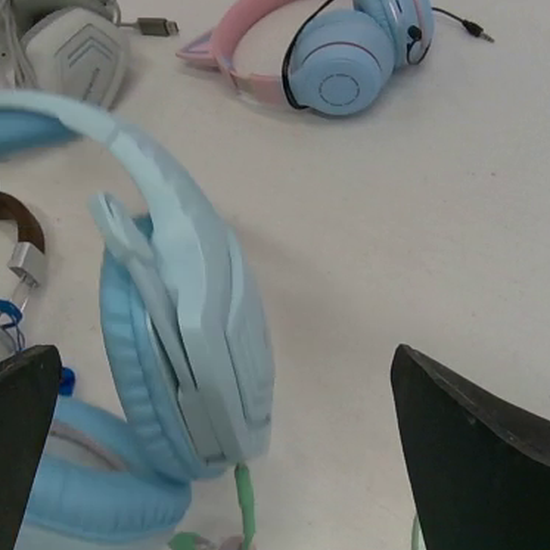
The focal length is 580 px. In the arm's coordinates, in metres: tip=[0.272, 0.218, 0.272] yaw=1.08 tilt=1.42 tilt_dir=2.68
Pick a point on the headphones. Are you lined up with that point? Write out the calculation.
Headphones: at (183, 325)
Where the gripper would land if it went straight down: (325, 525)
Error right in the image ≈ -0.028 m
Error up in the image ≈ 0.038 m
Image right, in the arm's axes = (cos(yaw), sin(yaw)) = (cos(1.08), sin(1.08)) = (0.471, 0.882)
Image up, in the arm's axes = (-sin(yaw), cos(yaw)) = (-0.882, 0.471)
Move = error right · image right + error up · image up = -0.028 · (0.471, 0.882) + 0.038 · (-0.882, 0.471) = (-0.047, -0.007) m
New position = tip + move = (0.272, 0.218) + (-0.047, -0.007) = (0.225, 0.211) m
Length of the move = √((-0.047)² + (-0.007)²) = 0.048 m
Lined up (within 0.02 m)? 0.048 ≥ 0.02, so no
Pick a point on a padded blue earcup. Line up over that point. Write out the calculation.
Padded blue earcup: at (344, 56)
Where the gripper would land if it went straight down: (325, 525)
Error right in the image ≈ 0.044 m
Error up in the image ≈ 0.333 m
Image right, in the arm's axes = (cos(yaw), sin(yaw)) = (cos(1.08), sin(1.08)) = (0.471, 0.882)
Image up, in the arm's axes = (-sin(yaw), cos(yaw)) = (-0.882, 0.471)
Move = error right · image right + error up · image up = 0.044 · (0.471, 0.882) + 0.333 · (-0.882, 0.471) = (-0.273, 0.196) m
New position = tip + move = (0.272, 0.218) + (-0.273, 0.196) = (-0.001, 0.414) m
Length of the move = √((-0.273)² + 0.196²) = 0.336 m
Already lined up (within 0.02 m)? 0.336 ≥ 0.02, so no
